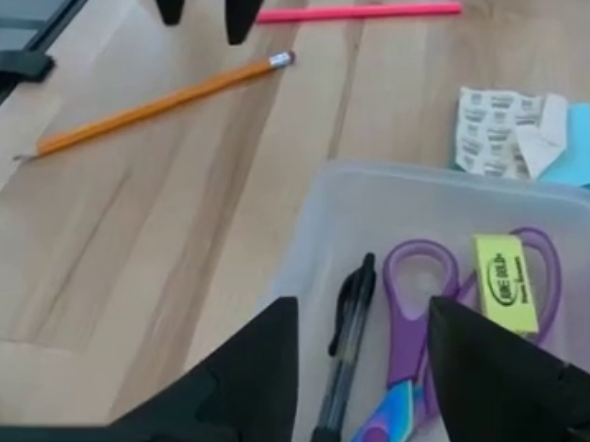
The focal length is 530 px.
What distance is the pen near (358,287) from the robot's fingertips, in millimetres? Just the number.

131

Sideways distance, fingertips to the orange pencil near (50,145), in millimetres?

left: 167

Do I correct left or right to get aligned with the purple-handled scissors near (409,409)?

right

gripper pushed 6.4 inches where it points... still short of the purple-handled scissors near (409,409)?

No.

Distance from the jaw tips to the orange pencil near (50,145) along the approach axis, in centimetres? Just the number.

21.9

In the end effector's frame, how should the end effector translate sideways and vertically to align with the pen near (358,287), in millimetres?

right: 10, down: 54

